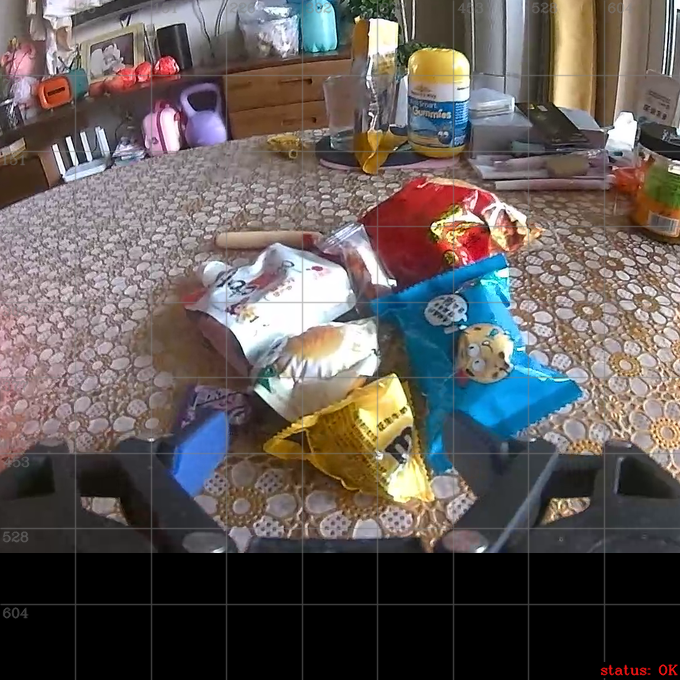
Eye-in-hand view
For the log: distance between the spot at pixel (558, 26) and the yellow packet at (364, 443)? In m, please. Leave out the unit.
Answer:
1.505
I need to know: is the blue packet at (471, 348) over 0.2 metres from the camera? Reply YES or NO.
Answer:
NO
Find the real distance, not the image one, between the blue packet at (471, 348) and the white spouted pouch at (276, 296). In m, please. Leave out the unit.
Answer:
0.094
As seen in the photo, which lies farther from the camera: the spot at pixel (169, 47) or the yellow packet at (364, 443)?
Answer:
spot at pixel (169, 47)
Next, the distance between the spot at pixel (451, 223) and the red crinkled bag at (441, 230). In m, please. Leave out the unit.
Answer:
0.008
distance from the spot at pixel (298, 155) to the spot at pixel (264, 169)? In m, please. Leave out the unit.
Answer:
0.047
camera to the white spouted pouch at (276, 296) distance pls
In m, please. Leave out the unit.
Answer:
0.209
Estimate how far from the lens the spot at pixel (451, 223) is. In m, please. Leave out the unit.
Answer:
0.223
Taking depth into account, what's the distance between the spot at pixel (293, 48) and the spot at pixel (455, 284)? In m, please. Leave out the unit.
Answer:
1.497
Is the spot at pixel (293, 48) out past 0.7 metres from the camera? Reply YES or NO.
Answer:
YES
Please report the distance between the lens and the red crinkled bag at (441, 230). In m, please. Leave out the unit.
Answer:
0.220
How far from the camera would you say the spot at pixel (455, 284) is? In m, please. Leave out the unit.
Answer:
0.199
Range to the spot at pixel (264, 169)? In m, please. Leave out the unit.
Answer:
0.450
